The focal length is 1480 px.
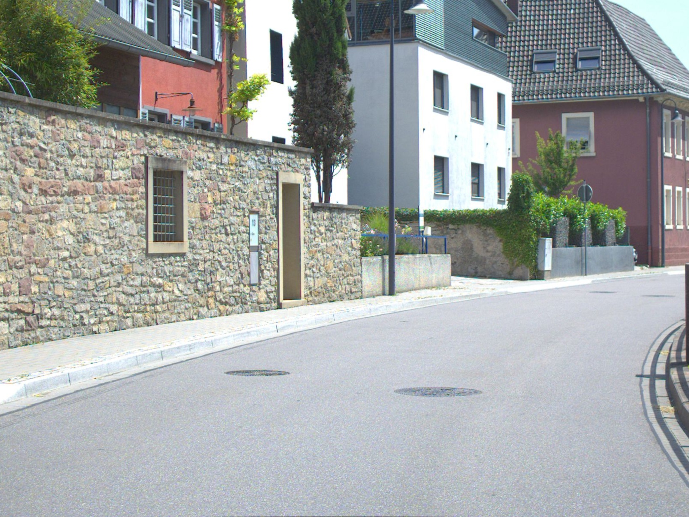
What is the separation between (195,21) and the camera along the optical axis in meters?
28.6

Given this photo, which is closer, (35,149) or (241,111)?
(35,149)

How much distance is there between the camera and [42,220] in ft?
58.2

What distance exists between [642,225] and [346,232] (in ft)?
119

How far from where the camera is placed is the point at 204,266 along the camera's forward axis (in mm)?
22620

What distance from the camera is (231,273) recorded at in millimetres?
23707

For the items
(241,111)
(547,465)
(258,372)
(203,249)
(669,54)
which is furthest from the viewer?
(669,54)

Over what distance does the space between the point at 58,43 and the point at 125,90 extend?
12.1 feet

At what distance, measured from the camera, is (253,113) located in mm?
30804

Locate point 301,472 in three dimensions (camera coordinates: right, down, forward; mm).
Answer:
(-279, 1380, 9597)

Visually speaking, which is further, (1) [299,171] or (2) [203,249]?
(1) [299,171]

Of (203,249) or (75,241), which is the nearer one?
(75,241)

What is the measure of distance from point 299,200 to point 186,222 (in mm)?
5203

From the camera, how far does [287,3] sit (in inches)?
1336

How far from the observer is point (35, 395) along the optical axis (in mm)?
13454

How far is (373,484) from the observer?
925 cm

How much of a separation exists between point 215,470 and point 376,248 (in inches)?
884

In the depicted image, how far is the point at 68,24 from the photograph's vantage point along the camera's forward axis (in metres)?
18.9

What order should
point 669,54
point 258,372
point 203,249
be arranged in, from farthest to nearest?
point 669,54 → point 203,249 → point 258,372

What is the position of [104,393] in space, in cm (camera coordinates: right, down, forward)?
(-228, 128, 1402)

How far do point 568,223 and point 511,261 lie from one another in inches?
140

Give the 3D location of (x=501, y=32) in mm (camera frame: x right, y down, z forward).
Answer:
(6118, -8764, 57716)

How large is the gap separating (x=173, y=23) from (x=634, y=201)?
3840 cm
